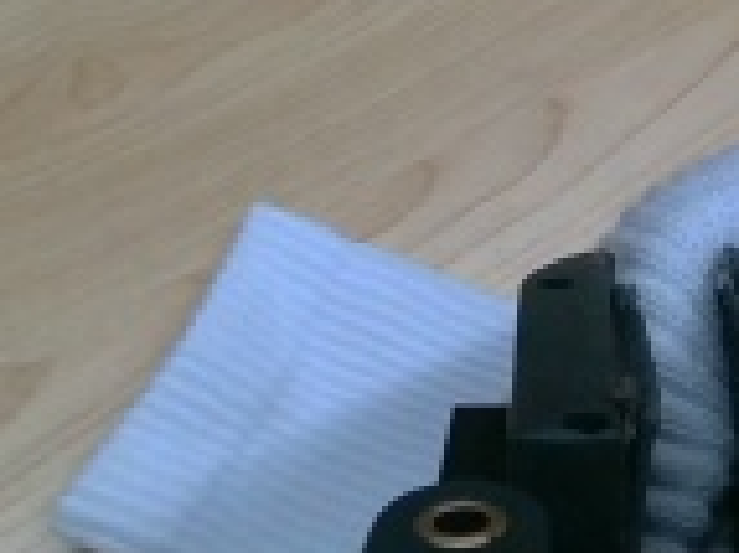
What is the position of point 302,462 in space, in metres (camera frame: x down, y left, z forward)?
(0.032, 0.011, 0.195)

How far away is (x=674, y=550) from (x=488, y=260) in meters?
0.13

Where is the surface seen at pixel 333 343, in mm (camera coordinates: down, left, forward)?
(12, 6, 205)

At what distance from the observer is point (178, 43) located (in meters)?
0.25

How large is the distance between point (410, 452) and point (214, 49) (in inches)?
4.18

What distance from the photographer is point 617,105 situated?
242 mm

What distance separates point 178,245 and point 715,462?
0.15 metres

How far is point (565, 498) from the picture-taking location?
7.6 centimetres

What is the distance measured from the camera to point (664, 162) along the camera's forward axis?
233mm

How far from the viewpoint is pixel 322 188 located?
0.758 feet

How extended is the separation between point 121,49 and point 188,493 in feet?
0.35

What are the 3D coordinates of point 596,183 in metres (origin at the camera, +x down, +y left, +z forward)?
(-0.019, -0.048, 0.229)

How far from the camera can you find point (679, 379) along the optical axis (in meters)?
0.10

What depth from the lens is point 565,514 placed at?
0.08 metres

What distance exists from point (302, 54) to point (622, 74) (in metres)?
0.07

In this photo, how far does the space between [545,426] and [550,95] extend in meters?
0.18

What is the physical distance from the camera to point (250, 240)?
0.22 metres

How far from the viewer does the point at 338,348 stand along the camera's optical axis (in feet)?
0.67
